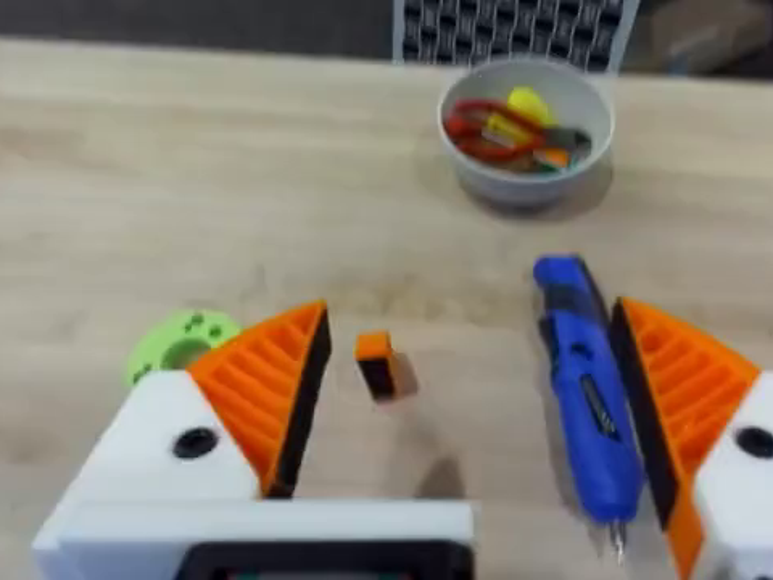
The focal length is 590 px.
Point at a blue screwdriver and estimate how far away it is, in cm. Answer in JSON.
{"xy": [607, 469], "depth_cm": 37.6}
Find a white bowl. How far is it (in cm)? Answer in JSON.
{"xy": [578, 105], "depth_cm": 53.5}
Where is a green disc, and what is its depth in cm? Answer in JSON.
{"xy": [192, 331], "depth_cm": 44.9}
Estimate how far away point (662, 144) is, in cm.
58.6
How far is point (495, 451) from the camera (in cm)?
42.4
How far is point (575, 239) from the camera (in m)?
0.522
